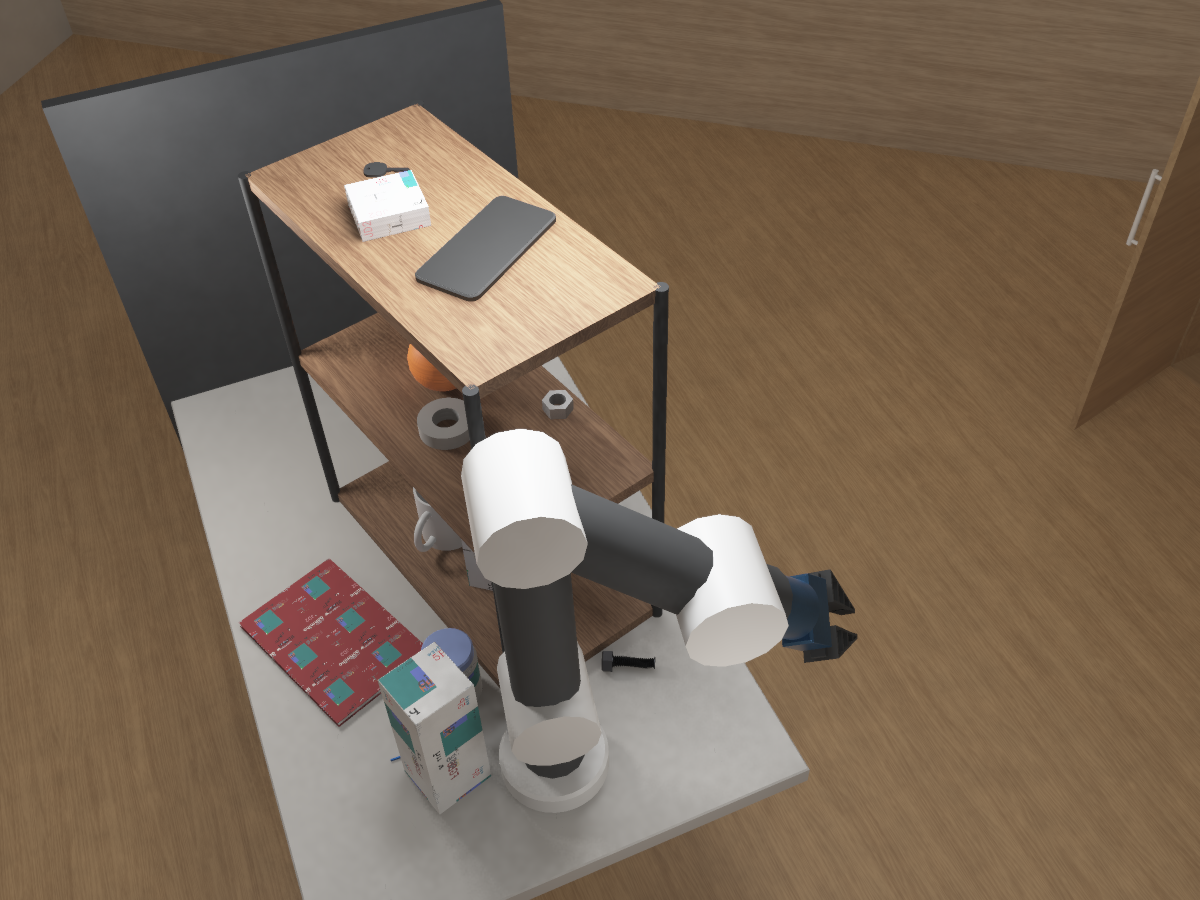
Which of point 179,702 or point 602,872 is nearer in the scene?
point 602,872

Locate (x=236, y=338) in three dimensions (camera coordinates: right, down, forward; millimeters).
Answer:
(-557, -171, 1842)

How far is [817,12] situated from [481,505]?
261.5cm

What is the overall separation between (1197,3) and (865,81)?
83.2 centimetres

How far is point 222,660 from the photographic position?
91.96 inches

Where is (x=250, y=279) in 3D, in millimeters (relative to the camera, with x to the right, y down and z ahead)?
(-517, -252, 1781)

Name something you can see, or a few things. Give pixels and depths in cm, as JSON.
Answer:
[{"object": "bolt", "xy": [624, 662], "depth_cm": 150.5}, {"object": "key", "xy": [380, 169], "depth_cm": 132.1}]

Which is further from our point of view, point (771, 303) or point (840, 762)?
point (771, 303)

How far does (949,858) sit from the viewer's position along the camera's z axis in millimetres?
2026

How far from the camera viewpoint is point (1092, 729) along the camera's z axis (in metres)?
2.184

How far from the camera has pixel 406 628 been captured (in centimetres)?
156.0

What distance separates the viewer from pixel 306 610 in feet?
5.191

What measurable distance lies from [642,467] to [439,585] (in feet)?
1.244

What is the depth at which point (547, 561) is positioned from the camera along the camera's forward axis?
3.489 feet

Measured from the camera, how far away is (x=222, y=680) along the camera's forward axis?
90.74 inches

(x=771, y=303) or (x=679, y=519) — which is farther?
(x=771, y=303)

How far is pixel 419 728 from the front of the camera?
49.30 inches

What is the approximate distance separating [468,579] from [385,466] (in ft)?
0.847
